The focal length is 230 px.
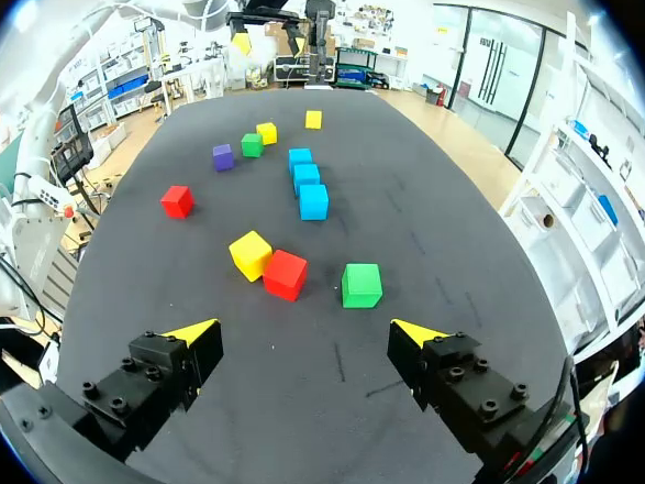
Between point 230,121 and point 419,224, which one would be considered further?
point 230,121

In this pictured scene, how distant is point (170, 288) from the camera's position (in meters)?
0.200

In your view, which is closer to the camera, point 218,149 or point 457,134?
point 218,149

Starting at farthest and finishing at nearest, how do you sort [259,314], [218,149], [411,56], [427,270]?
[411,56] → [218,149] → [427,270] → [259,314]

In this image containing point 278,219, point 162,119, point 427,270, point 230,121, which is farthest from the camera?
point 162,119

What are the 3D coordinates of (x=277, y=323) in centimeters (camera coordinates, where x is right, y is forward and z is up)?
(-3.9, 19.3, -7.2)

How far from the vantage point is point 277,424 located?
138 millimetres

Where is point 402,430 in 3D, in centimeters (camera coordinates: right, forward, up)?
(6.9, 13.7, -15.6)

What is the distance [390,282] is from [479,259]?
0.472 ft

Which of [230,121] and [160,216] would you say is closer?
[160,216]

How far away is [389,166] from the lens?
368mm

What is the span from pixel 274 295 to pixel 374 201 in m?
0.182

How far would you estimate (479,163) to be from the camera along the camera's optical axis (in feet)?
6.804

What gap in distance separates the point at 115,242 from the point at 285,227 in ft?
0.803

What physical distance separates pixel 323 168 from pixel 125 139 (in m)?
3.462

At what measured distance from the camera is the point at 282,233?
0.849ft

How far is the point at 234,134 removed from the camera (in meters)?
0.411

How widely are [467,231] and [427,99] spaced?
4.489 metres

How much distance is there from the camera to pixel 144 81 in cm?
236.8

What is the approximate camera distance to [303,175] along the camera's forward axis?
0.283m

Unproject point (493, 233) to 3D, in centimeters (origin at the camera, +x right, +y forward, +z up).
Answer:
(26.9, 29.2, 1.3)

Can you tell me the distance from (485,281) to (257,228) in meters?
0.288

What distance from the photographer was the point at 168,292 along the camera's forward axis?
0.197 metres
